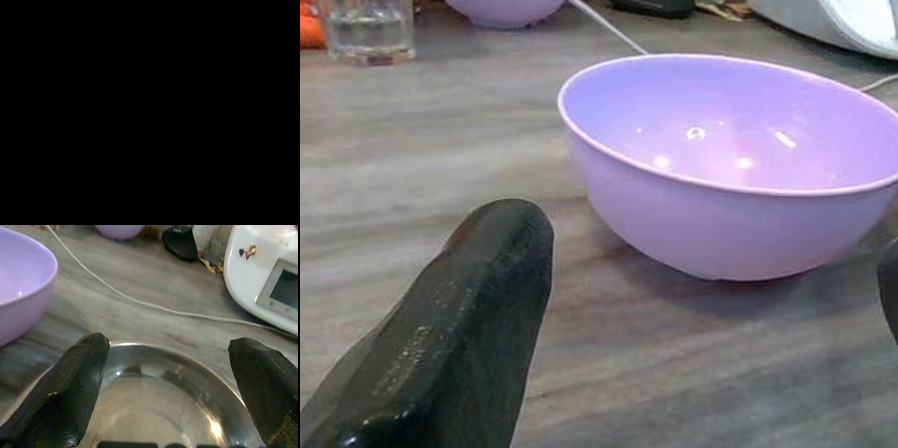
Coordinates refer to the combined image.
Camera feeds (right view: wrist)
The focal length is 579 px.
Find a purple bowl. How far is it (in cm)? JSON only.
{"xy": [736, 165], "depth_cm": 28.6}
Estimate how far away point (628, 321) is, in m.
0.20
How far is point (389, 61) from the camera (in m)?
0.41
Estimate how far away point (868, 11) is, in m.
0.53
